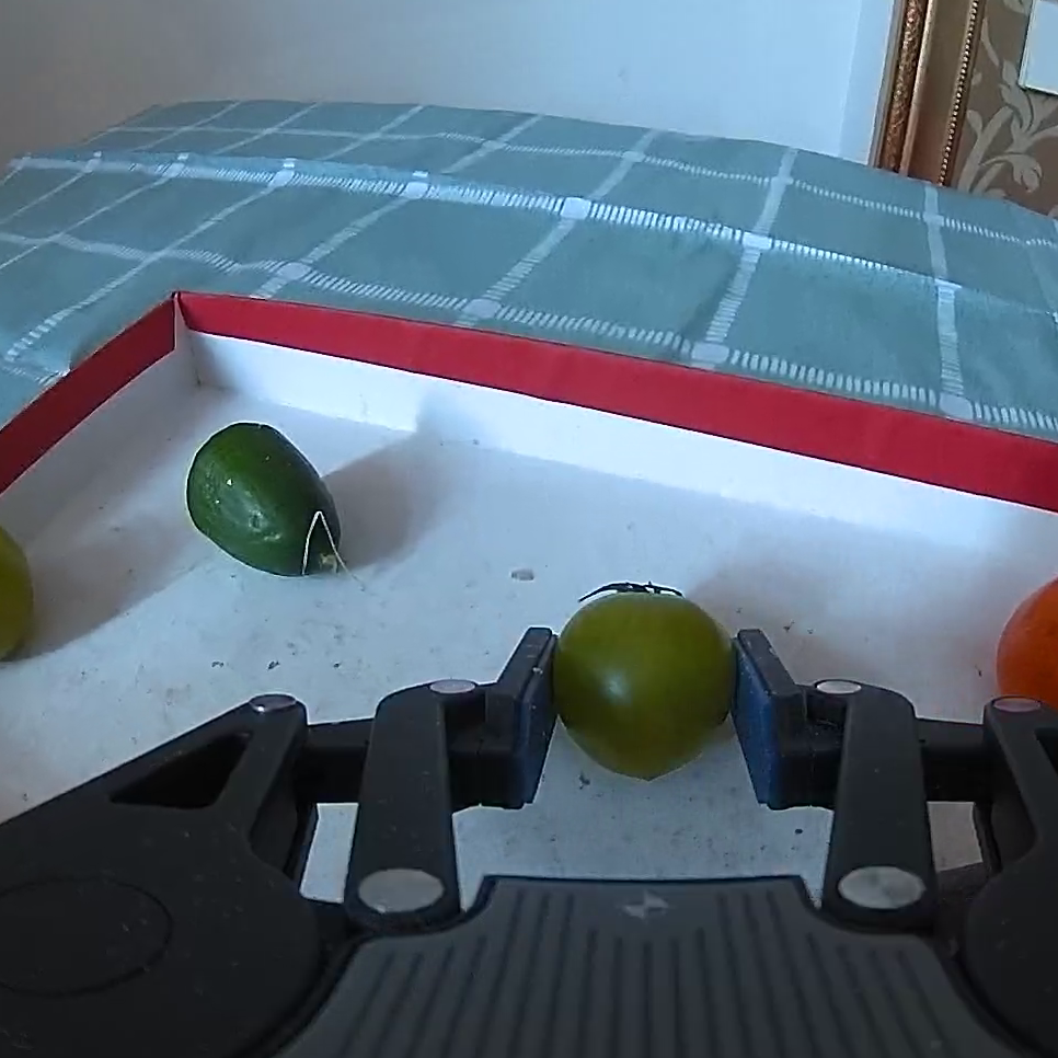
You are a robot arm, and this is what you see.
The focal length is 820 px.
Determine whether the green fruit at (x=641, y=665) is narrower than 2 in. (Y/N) Y
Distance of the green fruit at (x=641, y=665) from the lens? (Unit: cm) 12.8 cm, roughly.
